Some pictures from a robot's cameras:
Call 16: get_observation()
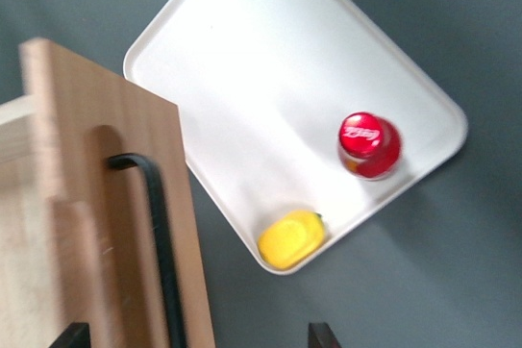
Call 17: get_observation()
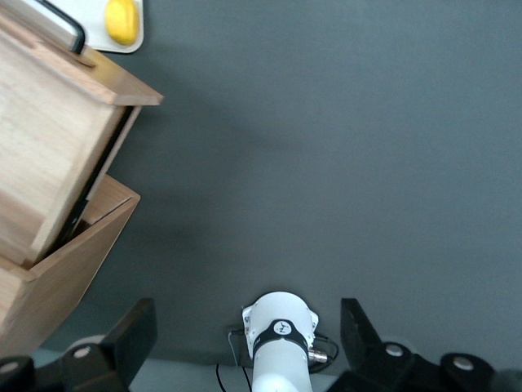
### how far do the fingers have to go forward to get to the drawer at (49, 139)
The drawer at (49, 139) is 21.9 cm ahead.

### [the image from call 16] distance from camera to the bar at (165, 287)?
Around 17.7 cm.

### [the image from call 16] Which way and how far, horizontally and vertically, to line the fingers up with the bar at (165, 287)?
Needs 1.6 cm left and 1.0 cm up to point at the bar at (165, 287).

